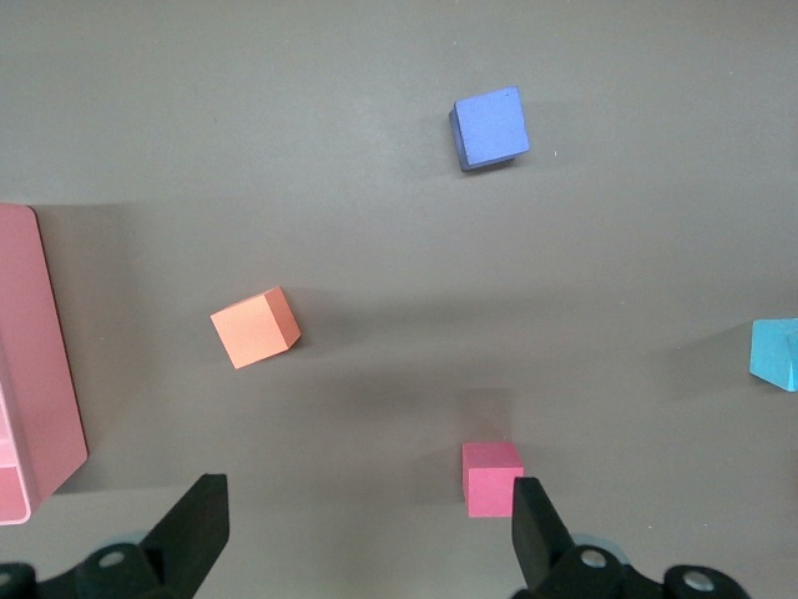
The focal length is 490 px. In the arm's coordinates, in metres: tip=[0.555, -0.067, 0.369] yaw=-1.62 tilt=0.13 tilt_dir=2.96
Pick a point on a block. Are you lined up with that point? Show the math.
Block: pixel (256, 327)
Where the gripper would land: (399, 287)
Gap right in the image ≈ -0.140 m
Gap up in the image ≈ -0.026 m
Image right, in the arm's axes = (cos(yaw), sin(yaw)) = (cos(-1.62), sin(-1.62)) = (-0.049, -0.999)
Image up, in the arm's axes = (-sin(yaw), cos(yaw)) = (0.999, -0.049)
Move = gap right × image right + gap up × image up = -0.140 × (-0.049, -0.999) + (-0.026) × (0.999, -0.049) = (-0.019, 0.141) m
New position = tip + move = (0.555, -0.067) + (-0.019, 0.141) = (0.536, 0.074) m
Distance to move = √((-0.019)² + 0.141²) = 0.142 m
Lined up (within 0.02 m)? 0.142 ≥ 0.02, so no
